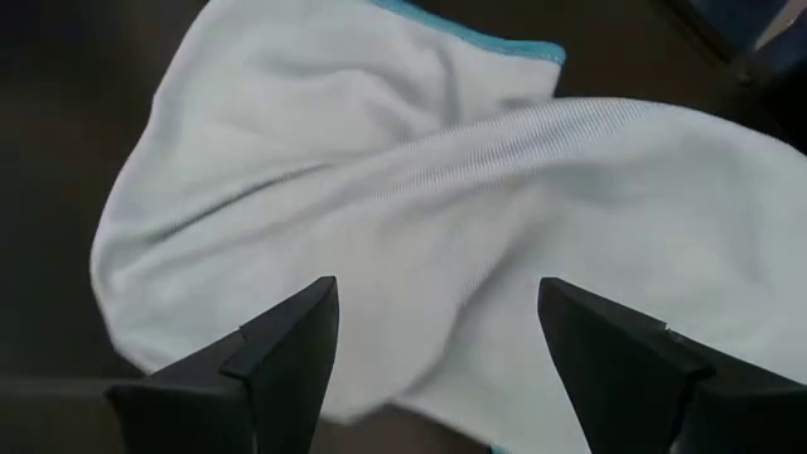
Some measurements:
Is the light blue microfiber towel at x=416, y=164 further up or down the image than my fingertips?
up
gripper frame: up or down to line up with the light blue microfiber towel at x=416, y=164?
up
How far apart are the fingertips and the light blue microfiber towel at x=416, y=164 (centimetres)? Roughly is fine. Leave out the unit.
6
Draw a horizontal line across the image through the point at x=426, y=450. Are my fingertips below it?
no
